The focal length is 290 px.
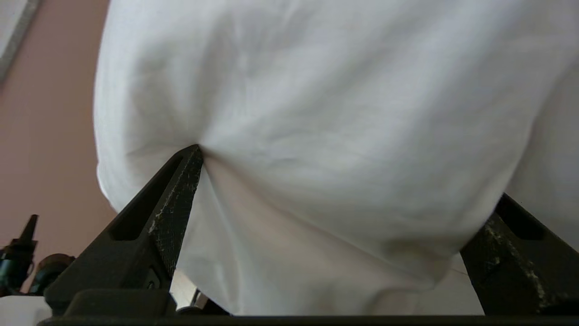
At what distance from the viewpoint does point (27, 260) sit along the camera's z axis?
72.8 centimetres
